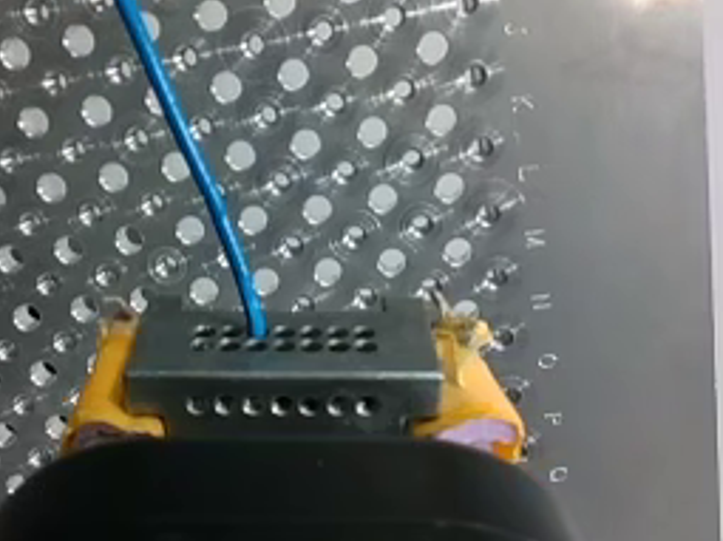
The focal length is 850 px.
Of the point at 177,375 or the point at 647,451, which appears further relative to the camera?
the point at 647,451

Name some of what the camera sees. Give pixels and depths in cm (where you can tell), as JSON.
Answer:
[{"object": "grey connector", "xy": [279, 361], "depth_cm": 11.7}, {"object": "blue cable", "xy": [180, 134]}]

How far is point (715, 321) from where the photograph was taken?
11.87 inches

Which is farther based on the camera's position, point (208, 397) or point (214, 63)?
point (214, 63)

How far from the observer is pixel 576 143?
260 mm

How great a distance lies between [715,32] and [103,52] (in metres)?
0.186

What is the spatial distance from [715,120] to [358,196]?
4.60 inches

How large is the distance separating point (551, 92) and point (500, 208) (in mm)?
36

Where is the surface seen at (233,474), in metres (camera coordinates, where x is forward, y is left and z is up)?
(0.083, 0.013, -0.020)

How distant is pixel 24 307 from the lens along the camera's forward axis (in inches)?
10.71

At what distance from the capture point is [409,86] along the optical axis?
0.253 m

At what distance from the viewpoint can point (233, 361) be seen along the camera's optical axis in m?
0.117

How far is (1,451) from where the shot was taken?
28.5 centimetres

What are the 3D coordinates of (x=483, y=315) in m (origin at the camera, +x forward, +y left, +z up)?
(0.272, -0.038, -0.014)

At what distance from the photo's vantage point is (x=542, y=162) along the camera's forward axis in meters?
0.260

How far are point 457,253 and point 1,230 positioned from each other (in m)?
0.144

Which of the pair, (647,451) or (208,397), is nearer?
(208,397)

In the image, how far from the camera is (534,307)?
27.1 cm
